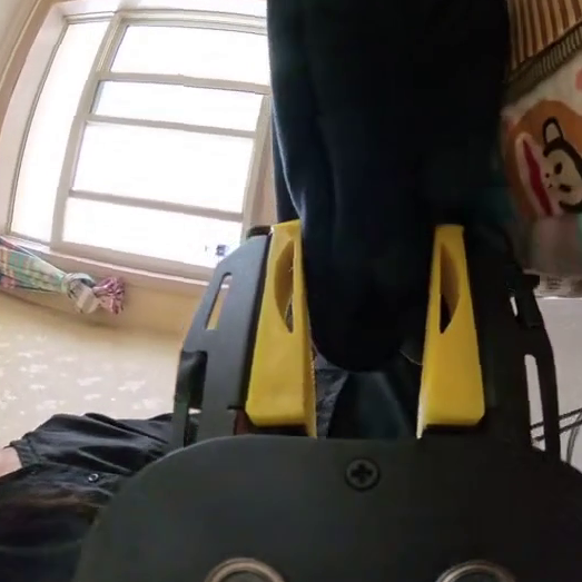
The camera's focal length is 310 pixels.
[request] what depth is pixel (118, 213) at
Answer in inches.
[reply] 64.7 in
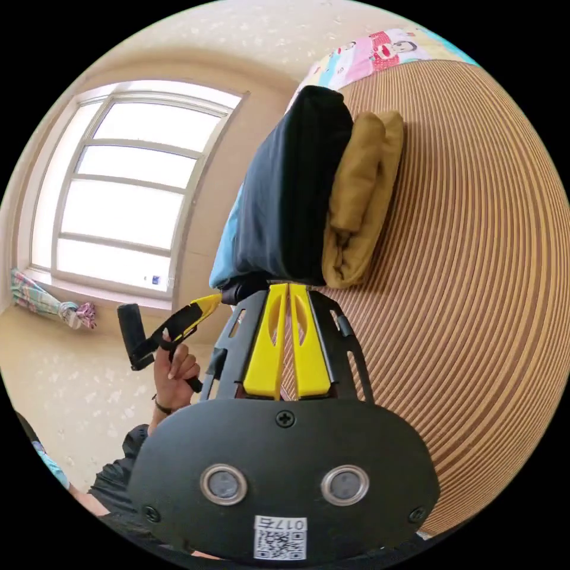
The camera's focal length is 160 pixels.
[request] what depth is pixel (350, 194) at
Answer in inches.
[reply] 4.4 in
